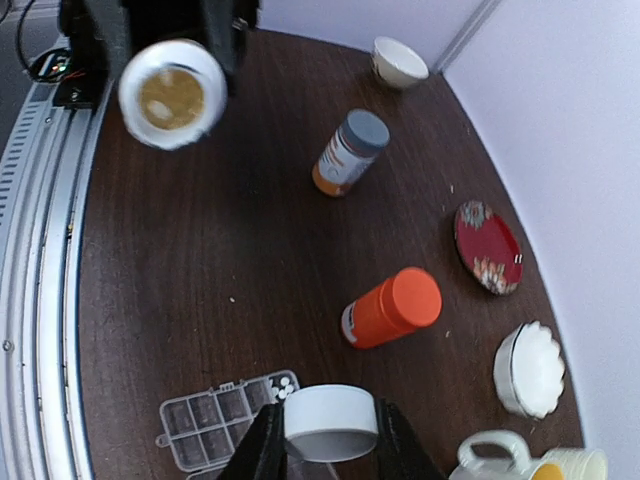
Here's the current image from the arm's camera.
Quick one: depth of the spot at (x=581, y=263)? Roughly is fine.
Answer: 50 cm
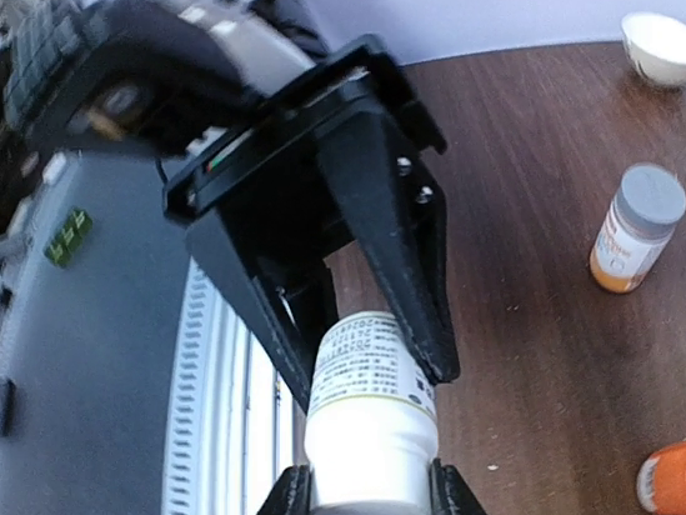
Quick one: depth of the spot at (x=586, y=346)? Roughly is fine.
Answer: 30 cm
